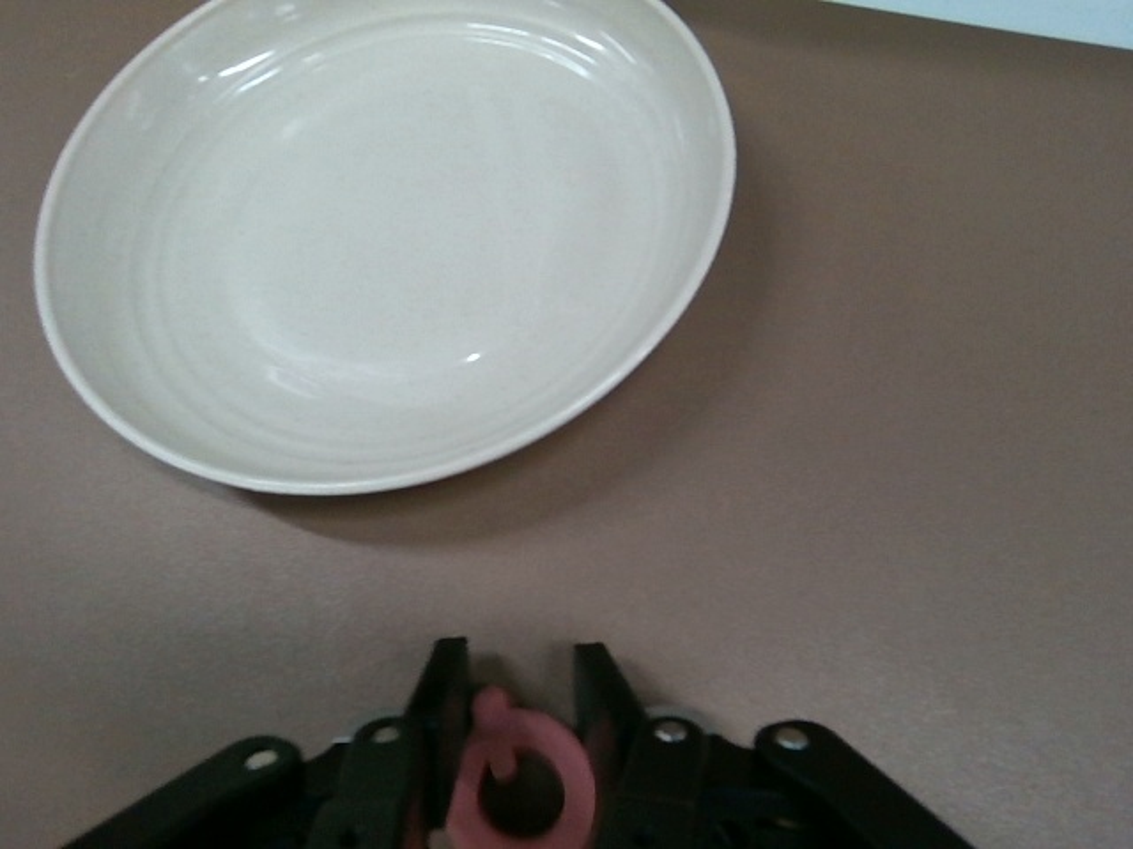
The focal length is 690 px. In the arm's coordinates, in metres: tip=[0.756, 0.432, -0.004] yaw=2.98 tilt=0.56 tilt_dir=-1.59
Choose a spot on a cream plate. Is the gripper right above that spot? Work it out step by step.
Cream plate: at (360, 239)
Where the gripper would land: (525, 676)
Offset right in the picture: about -0.051 m
Offset up in the picture: about 0.127 m
Picture right, in the arm's axes = (cos(yaw), sin(yaw)) = (cos(2.98), sin(2.98)) = (-0.987, 0.161)
Picture up, in the arm's axes = (-sin(yaw), cos(yaw)) = (-0.161, -0.987)
Move = offset right * picture right + offset up * picture up = -0.051 * (-0.987, 0.161) + 0.127 * (-0.161, -0.987) = (0.030, -0.134) m
Goal = tip + move = (0.756, 0.432) + (0.030, -0.134) = (0.786, 0.298) m
Distance to move = sqrt(0.030^2 + (-0.134)^2) = 0.137 m
Lined up (within 0.02 m)? 0.137 >= 0.02, so no
